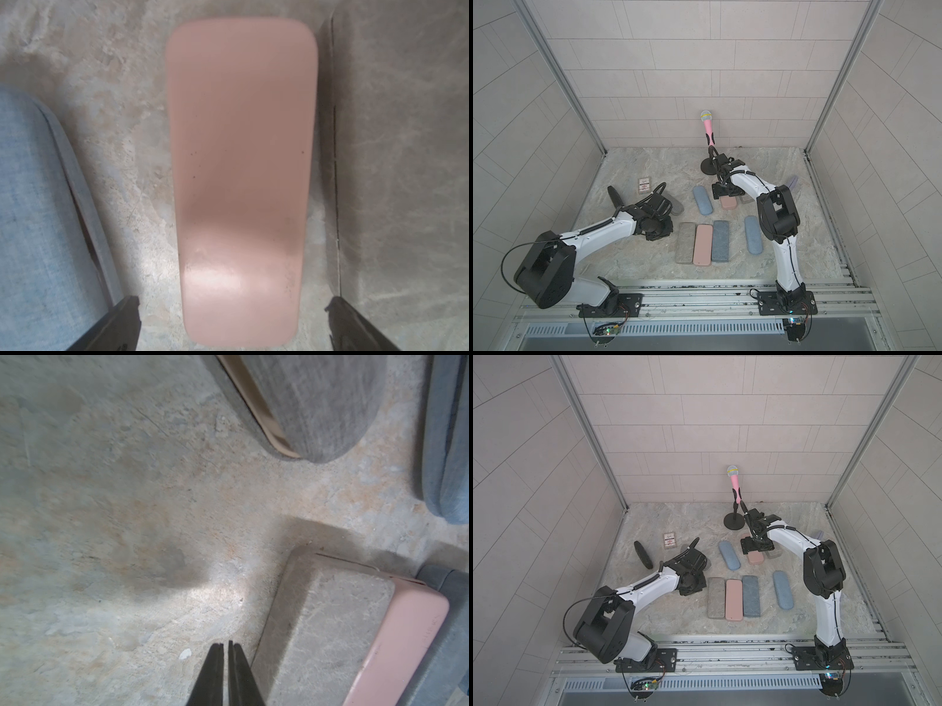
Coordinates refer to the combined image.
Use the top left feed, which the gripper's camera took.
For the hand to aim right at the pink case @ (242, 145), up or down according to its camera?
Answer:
up
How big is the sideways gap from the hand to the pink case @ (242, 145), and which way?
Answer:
0.3 cm to the right
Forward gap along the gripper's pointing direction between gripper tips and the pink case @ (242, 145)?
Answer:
3.4 cm
